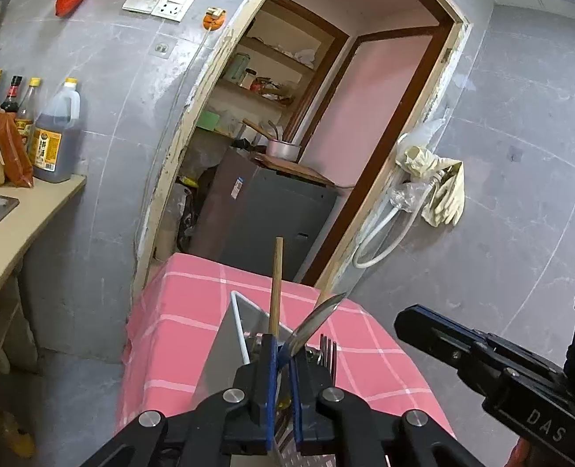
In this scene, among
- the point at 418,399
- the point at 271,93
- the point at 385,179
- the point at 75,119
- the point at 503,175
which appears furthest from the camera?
the point at 271,93

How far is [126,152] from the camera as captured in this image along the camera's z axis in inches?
23.63

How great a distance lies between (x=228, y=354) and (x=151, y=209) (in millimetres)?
682

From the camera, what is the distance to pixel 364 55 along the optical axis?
5.128 ft

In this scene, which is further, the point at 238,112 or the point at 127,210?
the point at 238,112

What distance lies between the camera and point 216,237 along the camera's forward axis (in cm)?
133.9

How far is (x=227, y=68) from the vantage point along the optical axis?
1656 millimetres

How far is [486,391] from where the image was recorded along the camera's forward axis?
0.07 metres

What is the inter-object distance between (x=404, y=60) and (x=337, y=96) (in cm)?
59.9

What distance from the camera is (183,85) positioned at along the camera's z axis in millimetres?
585

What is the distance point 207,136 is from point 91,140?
1374 mm

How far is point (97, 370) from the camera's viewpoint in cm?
78.9

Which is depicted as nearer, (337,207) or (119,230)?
(119,230)

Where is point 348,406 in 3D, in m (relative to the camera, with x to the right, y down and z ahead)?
(0.019, 0.051, 0.068)

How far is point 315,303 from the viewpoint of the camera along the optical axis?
516 millimetres

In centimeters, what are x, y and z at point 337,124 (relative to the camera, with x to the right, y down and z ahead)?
(31.7, -71.1, 164.0)

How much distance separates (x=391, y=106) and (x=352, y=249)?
834 mm

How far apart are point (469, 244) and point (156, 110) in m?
0.99

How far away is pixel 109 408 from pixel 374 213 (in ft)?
4.08

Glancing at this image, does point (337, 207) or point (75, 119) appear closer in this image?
point (75, 119)

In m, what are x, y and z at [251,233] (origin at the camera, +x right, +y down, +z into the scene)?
(-0.171, -0.003, 1.275)

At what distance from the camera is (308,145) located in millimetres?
1879

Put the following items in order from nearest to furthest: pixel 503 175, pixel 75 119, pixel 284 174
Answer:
1. pixel 75 119
2. pixel 503 175
3. pixel 284 174
